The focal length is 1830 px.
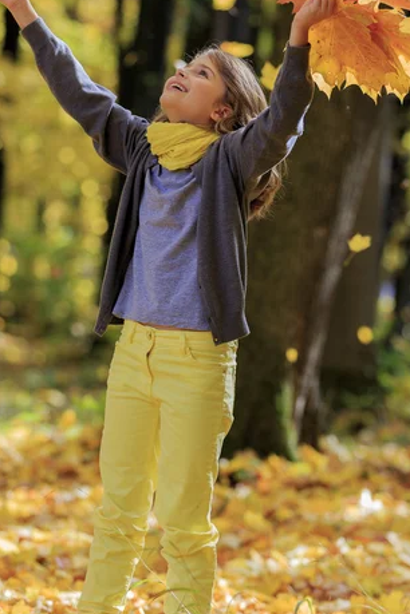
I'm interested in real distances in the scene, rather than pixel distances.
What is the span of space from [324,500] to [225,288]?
501cm

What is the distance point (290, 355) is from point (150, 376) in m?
5.58

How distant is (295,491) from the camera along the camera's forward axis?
1057cm

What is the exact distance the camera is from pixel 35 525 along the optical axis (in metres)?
9.41

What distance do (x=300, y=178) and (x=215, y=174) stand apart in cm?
550

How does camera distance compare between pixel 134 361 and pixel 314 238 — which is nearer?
pixel 134 361

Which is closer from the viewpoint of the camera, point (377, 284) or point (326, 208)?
point (326, 208)

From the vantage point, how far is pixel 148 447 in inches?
222

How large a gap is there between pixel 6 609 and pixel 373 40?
2.57 m

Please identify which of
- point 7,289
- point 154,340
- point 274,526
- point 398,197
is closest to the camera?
point 154,340

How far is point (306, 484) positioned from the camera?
35.5ft

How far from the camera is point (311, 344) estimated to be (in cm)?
1142

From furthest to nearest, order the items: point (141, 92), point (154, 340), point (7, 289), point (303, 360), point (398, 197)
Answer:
point (7, 289)
point (398, 197)
point (141, 92)
point (303, 360)
point (154, 340)

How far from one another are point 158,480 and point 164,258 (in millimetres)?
671

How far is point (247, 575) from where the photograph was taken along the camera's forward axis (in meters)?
7.93

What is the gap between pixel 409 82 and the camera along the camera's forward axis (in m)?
5.13

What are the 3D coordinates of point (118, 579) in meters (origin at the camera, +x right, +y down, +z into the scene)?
(-0.26, 0.84, 5.62)

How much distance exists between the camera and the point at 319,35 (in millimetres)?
4906

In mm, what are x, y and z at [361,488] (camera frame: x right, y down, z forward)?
(955, 1115, 11232)

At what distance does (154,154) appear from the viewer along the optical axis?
572 cm

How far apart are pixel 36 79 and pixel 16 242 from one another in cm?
1296

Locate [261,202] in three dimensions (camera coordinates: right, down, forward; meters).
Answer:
(0.19, -0.35, 6.11)
